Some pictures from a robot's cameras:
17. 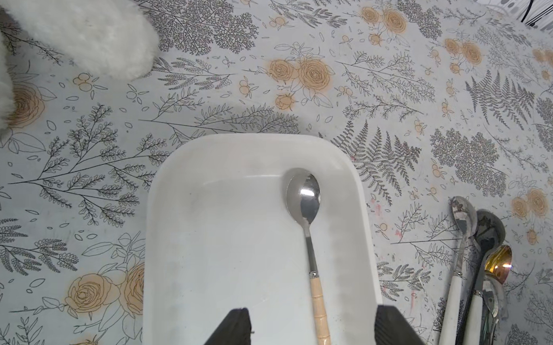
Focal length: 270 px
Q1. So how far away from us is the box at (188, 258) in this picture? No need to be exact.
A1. 24 cm from the camera.

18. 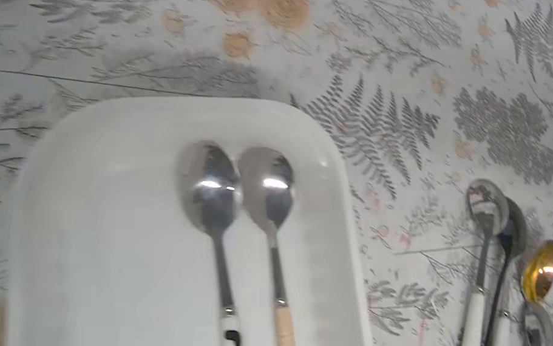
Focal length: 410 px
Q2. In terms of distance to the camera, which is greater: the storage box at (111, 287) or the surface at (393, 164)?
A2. The farther one is the surface at (393, 164).

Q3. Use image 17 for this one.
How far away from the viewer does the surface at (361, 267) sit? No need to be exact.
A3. 22 cm.

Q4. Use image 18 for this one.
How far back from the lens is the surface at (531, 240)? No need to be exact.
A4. Approximately 35 cm.

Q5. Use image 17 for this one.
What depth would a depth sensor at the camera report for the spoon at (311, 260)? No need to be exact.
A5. The spoon at (311, 260) sits about 26 cm away.

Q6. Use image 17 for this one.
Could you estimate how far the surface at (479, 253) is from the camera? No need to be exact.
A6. Close to 30 cm.

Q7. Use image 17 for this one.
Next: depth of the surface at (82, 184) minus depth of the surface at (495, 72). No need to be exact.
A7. Depth difference is -15 cm.

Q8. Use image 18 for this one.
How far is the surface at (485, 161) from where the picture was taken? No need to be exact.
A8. About 35 cm.

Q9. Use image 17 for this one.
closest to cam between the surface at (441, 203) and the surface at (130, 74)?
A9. The surface at (130, 74) sits closer.

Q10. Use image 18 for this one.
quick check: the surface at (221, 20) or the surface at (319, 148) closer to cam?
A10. The closer one is the surface at (319, 148).

